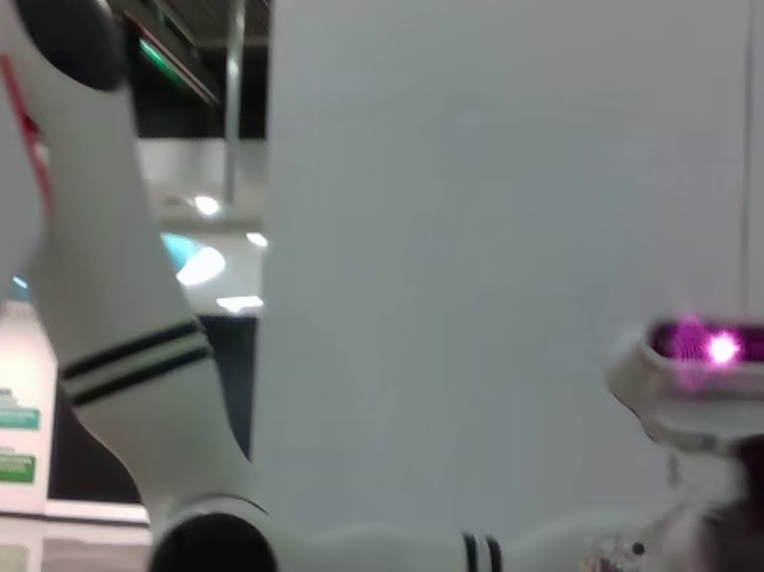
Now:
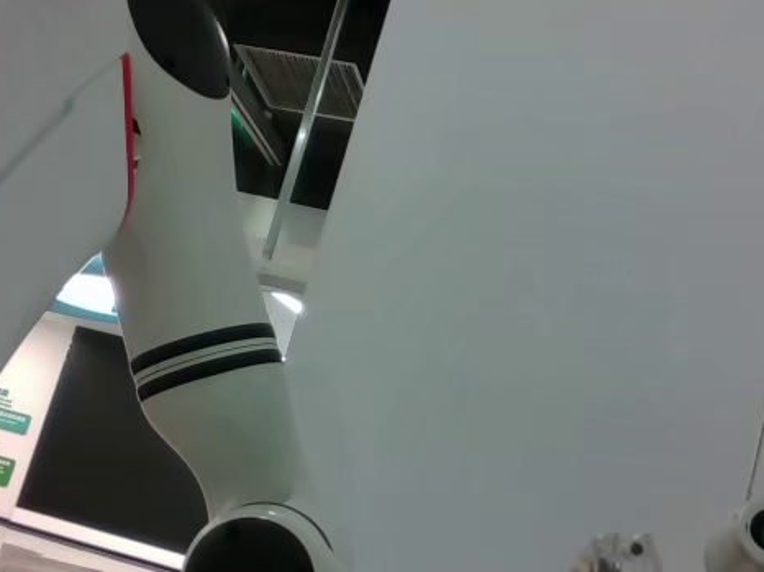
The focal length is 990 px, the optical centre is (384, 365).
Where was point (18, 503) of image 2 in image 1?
[49, 497]
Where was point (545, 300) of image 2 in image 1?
[507, 193]
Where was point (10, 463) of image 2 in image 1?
[30, 459]
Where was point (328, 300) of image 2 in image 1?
[289, 245]
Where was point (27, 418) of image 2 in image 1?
[36, 413]
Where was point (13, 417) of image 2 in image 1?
[23, 414]
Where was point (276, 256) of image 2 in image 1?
[236, 198]
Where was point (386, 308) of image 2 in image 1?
[349, 238]
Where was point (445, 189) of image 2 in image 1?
[381, 101]
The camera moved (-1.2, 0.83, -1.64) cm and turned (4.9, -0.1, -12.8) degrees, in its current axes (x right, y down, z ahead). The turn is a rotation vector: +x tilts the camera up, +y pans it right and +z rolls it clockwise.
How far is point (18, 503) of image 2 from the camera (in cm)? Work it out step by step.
Same point in image 1: (49, 497)
Lens distortion: small
Without the rotation = (49, 497) rotated by (-4.9, 0.1, 12.8) degrees = (16, 505)
Disparity in x = 16 - 18 = -2 px, too small to triangulate
Estimated depth ≈ 447.5 cm
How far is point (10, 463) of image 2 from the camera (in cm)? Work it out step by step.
Same point in image 1: (30, 459)
Lens distortion: small
Without the rotation = (30, 459) rotated by (-4.9, 0.1, 12.8) degrees = (7, 463)
Disparity in x = 7 - 10 = -3 px, too small to triangulate
Estimated depth ≈ 462.0 cm
